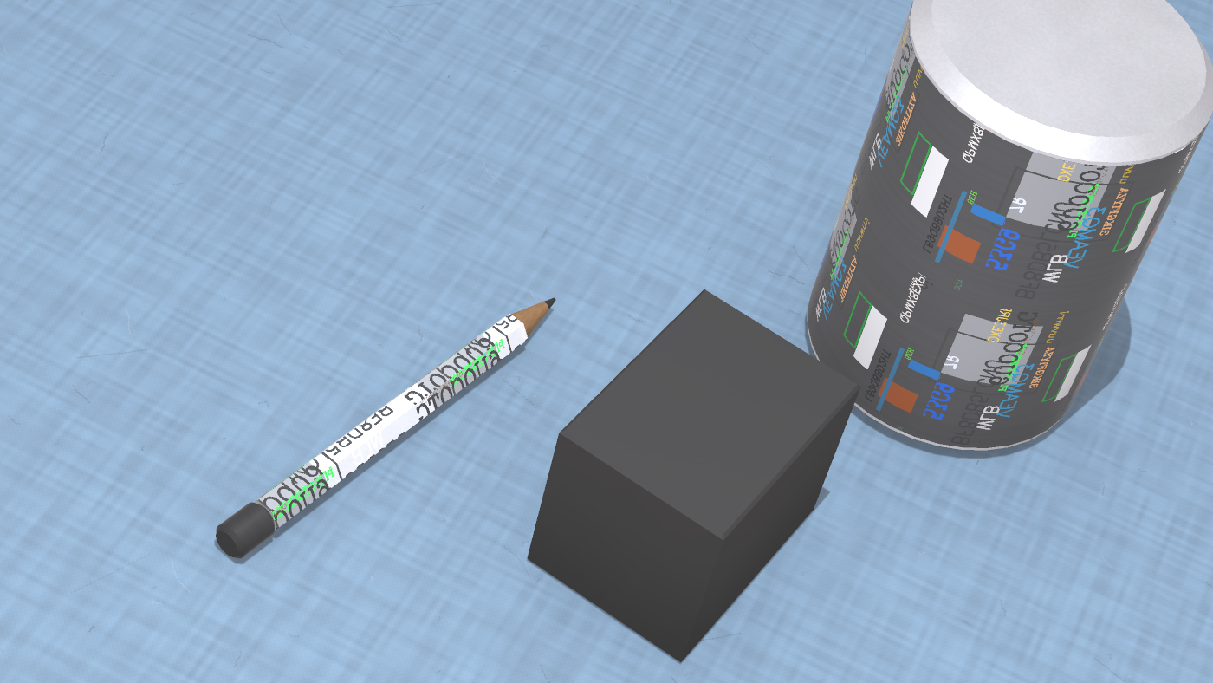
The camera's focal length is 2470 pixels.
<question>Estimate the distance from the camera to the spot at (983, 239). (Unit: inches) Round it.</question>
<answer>Roughly 23 inches from the viewpoint.</answer>
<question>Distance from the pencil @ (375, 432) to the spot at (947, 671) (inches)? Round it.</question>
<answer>The distance is about 6 inches.</answer>
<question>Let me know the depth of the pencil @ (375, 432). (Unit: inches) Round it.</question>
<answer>I'd say 23 inches.</answer>
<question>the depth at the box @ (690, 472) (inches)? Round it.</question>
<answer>Estimated at 21 inches.</answer>
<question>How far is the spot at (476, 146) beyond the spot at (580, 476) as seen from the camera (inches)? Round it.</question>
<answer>5 inches behind.</answer>
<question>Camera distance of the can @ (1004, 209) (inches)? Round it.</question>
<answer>Approximately 22 inches.</answer>
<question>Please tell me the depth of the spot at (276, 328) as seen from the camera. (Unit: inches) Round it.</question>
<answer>The spot at (276, 328) sits about 24 inches away.</answer>
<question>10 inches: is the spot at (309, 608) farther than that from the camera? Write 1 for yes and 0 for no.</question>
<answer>1</answer>
